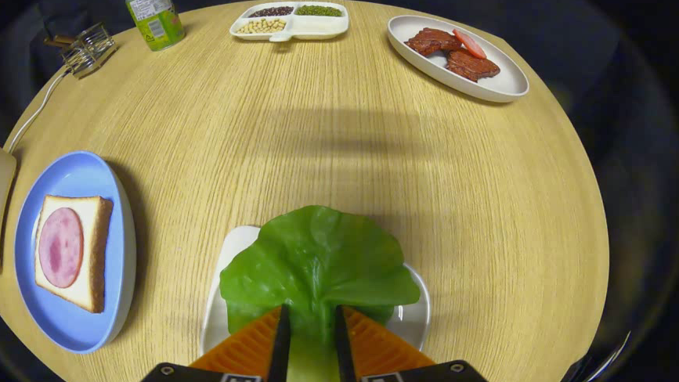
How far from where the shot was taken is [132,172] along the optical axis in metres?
0.179

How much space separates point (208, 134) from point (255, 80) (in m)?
0.087

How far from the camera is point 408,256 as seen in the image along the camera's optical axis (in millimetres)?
170

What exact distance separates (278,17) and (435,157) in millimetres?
306

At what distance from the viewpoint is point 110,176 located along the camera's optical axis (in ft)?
0.458

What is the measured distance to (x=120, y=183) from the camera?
0.148 metres

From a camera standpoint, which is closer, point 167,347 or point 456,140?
point 167,347

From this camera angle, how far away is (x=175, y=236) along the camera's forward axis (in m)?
0.160

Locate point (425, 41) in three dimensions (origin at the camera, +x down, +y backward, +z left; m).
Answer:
(-0.207, -0.247, -0.109)

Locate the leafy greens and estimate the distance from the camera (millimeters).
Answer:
(312,263), 134 millimeters

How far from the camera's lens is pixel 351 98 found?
0.754 ft

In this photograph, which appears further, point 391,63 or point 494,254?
point 391,63

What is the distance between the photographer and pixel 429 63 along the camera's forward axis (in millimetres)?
218

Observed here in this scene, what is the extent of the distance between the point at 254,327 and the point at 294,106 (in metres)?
0.202

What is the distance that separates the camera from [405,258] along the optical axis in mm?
169

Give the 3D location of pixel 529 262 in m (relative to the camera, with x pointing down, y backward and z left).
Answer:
(0.068, -0.175, -0.174)

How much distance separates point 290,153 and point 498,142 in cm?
20.7

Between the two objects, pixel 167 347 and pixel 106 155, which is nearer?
pixel 167 347
